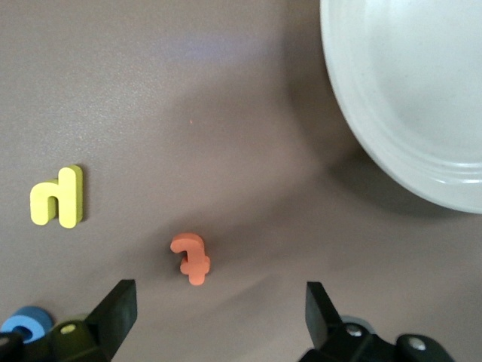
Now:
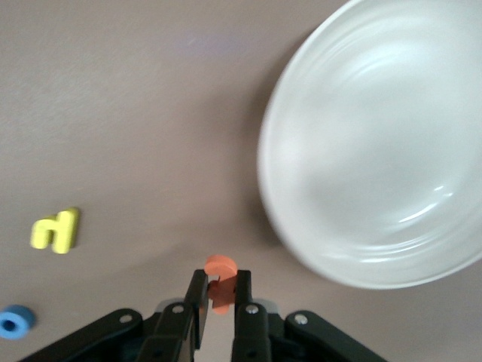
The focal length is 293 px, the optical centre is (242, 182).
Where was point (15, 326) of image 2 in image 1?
[30, 331]
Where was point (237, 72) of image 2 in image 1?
out of view
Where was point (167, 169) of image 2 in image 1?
[185, 92]
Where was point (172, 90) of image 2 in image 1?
out of view
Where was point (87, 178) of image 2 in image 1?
[87, 122]
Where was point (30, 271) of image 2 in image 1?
[37, 258]
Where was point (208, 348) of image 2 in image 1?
[273, 333]
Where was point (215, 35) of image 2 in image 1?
out of view
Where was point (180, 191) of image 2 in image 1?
[206, 120]
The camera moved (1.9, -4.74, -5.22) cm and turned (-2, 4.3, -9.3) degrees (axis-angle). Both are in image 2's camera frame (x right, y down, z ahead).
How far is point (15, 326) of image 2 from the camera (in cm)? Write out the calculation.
Same point in image 1: (30, 331)
Lens distortion: small
With the camera's turn undone = (30, 331) rotated by (2, -4.3, 9.3) degrees = (-24, 288)
Shift in x = -24 - 15 = -39 px
Pixels from centre = -24 - 242 = -266 px
Depth = (focal length · move right - pixels from centre · move ahead) / shift = (293 · 1.9 - (-266) · (-5.22)) / (-39) = (556.7 - 1388.52) / (-39) = -831.82 / (-39) = 21.3 cm
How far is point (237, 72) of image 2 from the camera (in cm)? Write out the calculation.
Same point in image 1: out of view, so can't triangulate
Depth by eye ≈ 18.3 cm
